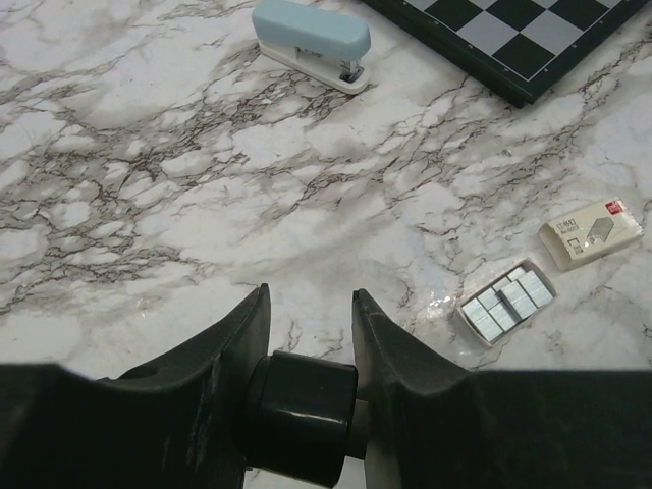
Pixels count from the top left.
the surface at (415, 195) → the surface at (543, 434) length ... 268 millimeters.
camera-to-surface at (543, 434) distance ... 30 millimeters.
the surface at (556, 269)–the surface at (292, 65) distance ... 259 millimeters.
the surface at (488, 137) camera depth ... 304 millimeters.
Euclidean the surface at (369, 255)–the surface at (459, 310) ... 69 millimeters.
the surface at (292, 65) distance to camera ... 337 millimeters.
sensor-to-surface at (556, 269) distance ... 262 millimeters.
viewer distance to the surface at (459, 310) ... 251 millimeters.
